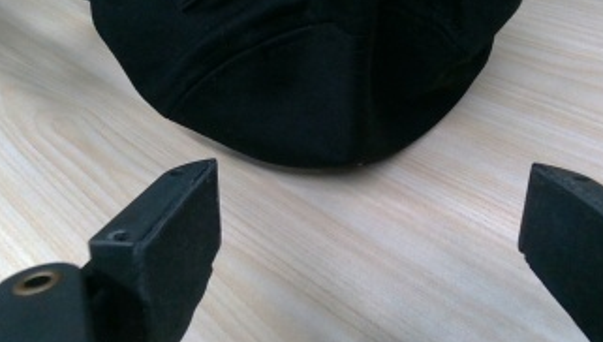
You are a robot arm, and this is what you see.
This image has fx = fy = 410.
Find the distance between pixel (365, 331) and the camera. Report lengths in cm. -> 14
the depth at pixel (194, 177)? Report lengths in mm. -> 87
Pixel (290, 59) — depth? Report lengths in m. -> 0.15
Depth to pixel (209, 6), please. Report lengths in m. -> 0.15
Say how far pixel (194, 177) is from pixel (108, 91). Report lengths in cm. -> 18
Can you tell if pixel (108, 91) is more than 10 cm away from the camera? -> Yes.
